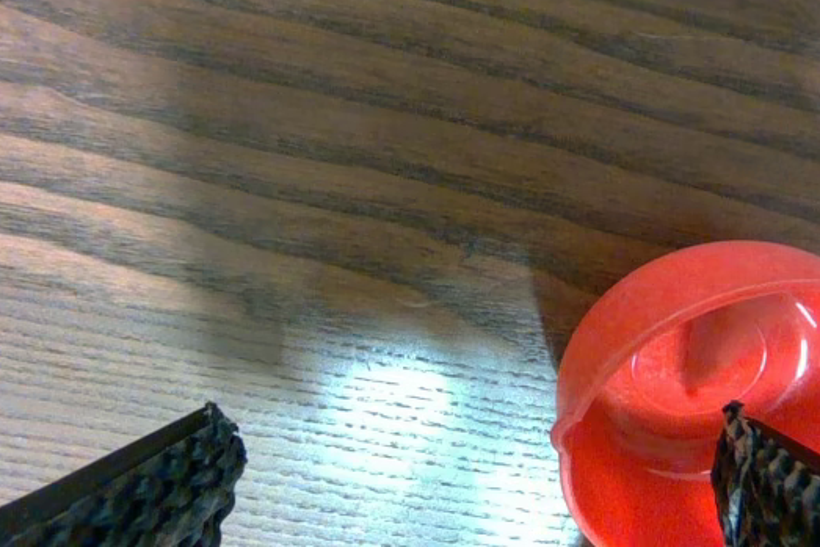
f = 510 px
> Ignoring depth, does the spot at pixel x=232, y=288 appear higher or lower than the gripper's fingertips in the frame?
higher
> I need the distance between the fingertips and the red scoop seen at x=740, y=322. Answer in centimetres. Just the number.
5.8
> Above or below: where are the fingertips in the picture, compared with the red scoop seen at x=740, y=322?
below
